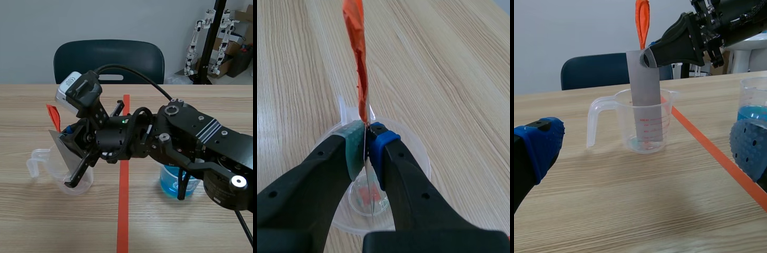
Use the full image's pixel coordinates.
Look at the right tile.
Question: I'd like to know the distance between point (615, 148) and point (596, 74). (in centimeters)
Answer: 54.4 cm.

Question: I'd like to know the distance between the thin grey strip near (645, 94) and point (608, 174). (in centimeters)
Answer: 12.2 cm.

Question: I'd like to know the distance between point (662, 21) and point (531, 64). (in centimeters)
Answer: 119.1 cm.

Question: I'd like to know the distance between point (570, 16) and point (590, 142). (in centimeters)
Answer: 108.7 cm.

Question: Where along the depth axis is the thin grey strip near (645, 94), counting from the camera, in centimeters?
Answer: 28.1 cm.

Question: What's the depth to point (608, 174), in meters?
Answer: 0.288 m.

